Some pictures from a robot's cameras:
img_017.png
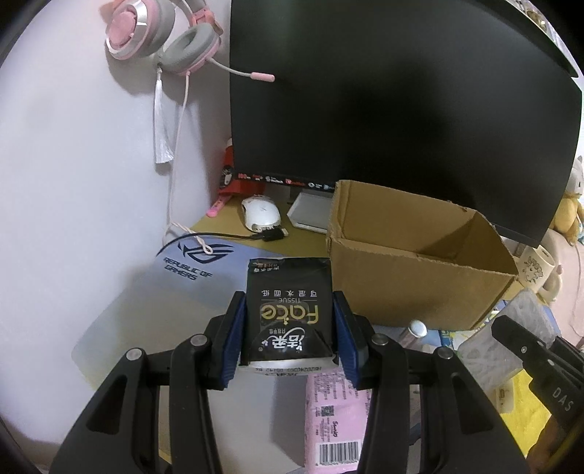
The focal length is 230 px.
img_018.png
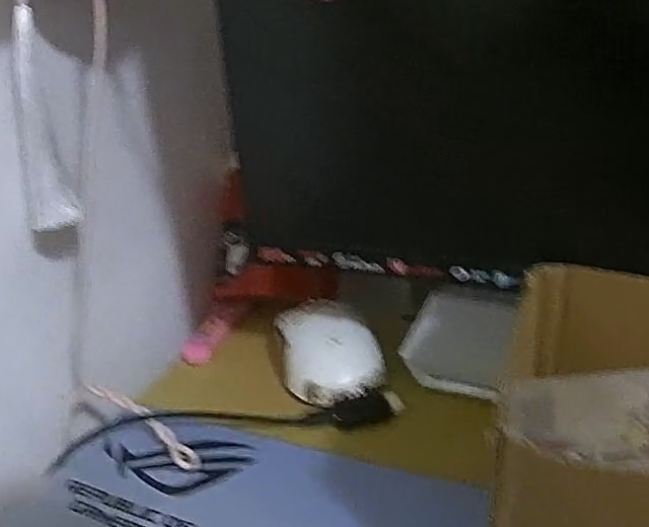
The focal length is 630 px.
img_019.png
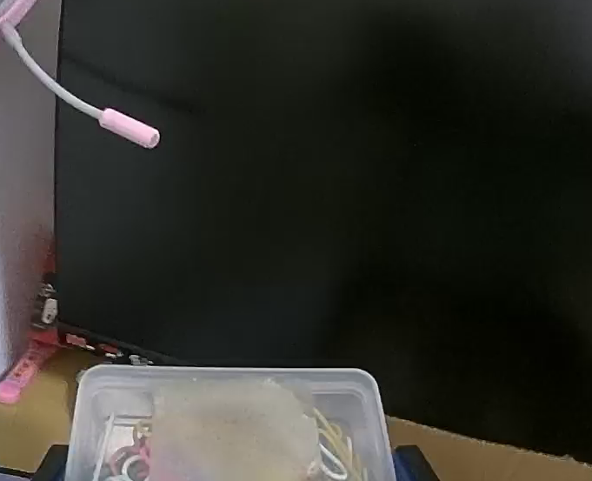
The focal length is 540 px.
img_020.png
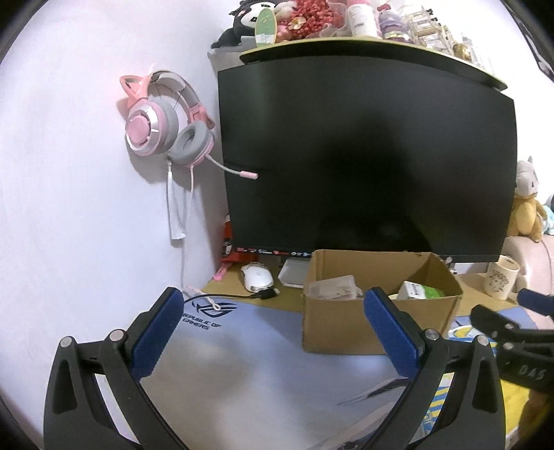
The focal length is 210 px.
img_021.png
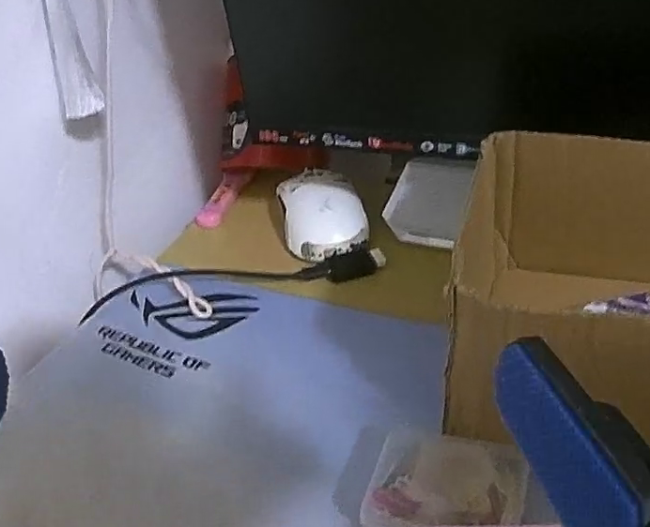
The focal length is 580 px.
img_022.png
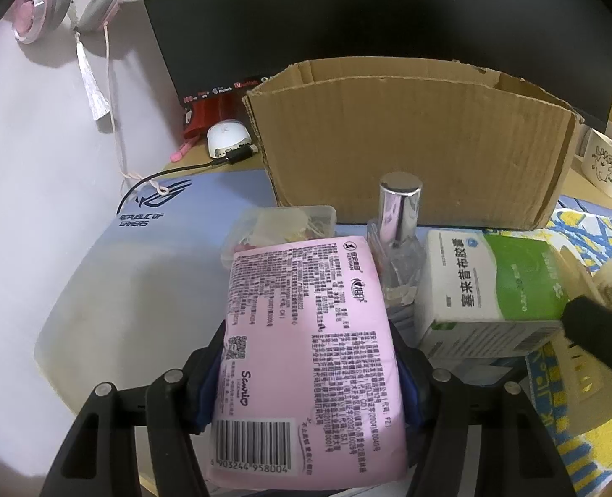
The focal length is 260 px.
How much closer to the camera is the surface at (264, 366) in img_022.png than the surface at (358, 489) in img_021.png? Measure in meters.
0.190 meters
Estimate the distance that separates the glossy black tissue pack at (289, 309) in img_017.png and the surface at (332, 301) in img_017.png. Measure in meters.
about 0.023 meters
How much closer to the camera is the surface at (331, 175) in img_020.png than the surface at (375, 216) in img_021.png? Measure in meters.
0.143 meters
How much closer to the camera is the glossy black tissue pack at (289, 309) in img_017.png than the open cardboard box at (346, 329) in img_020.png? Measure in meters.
0.136 meters
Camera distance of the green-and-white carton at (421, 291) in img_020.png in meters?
about 0.244 meters
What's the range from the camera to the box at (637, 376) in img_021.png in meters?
about 0.207 meters
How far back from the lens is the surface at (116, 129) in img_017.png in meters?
about 0.214 meters
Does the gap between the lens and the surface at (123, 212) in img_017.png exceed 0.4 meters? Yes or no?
no
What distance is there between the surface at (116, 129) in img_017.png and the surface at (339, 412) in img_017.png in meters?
about 0.399 meters
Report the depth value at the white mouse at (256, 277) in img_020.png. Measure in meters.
about 0.458 meters
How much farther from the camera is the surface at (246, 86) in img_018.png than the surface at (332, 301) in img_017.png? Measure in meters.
0.217 meters
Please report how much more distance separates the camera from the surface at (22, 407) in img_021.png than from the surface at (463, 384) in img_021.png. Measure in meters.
about 0.071 meters
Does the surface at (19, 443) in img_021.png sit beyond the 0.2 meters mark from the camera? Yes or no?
yes
